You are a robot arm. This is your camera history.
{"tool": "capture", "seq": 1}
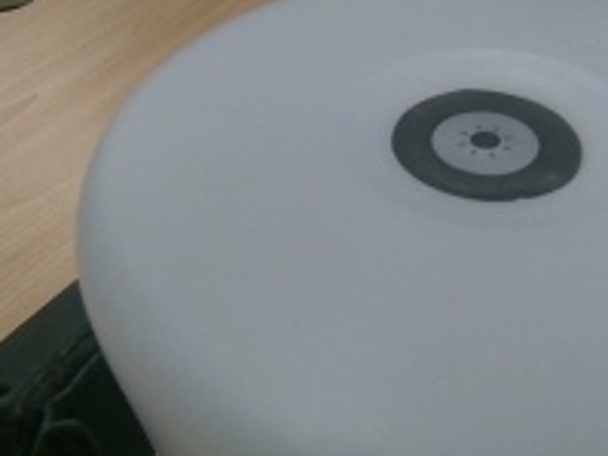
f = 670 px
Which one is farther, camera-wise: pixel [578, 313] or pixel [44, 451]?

pixel [44, 451]

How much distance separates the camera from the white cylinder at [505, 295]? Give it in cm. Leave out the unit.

4.8

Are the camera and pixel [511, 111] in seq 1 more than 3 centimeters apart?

yep

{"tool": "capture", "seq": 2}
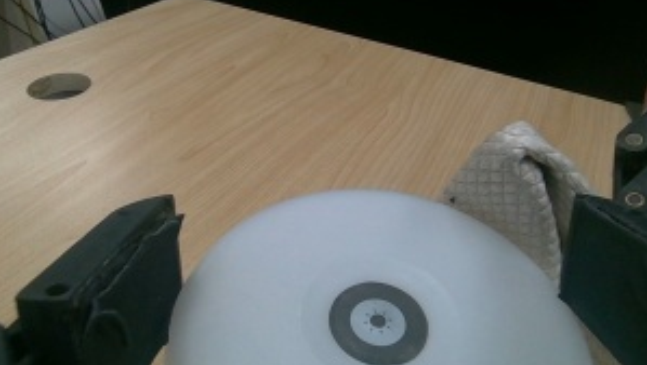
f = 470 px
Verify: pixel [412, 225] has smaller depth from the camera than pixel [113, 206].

yep

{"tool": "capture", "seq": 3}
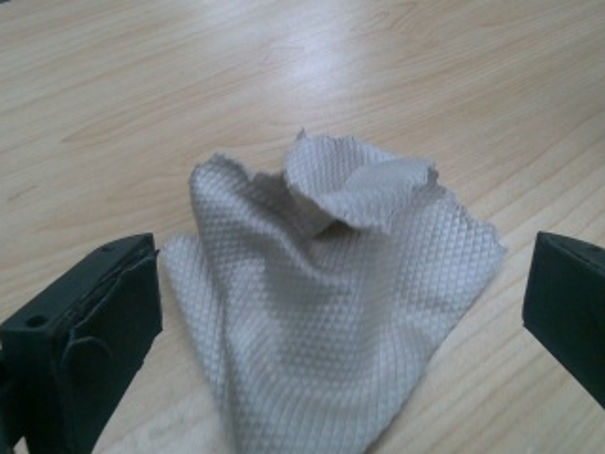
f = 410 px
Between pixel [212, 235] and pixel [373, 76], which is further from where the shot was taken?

pixel [373, 76]

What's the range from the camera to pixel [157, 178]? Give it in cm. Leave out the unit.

20.6

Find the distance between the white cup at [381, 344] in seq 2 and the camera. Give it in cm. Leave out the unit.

8.7

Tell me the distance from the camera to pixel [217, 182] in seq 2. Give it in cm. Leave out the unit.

30.9

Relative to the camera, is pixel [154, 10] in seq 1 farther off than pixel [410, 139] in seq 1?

yep

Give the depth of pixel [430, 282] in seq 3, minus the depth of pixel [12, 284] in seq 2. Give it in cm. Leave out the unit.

-6.6

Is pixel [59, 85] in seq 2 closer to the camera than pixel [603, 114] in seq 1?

nope

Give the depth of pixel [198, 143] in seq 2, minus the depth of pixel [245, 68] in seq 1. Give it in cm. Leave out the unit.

26.8

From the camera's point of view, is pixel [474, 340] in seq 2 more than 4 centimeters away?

yep

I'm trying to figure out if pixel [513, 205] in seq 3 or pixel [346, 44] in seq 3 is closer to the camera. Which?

pixel [513, 205] in seq 3

